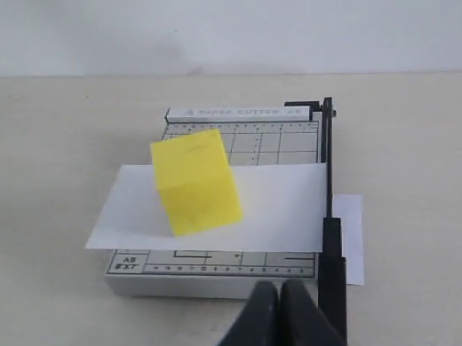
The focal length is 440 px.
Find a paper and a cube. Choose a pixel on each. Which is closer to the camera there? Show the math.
Paper: at (346, 206), depth ~ 44.0 cm
Cube: at (196, 188), depth ~ 34.9 cm
Depths: 34.9 < 44.0
Closer: cube
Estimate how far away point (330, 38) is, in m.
0.57
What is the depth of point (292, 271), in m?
0.35
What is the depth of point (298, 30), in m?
0.56
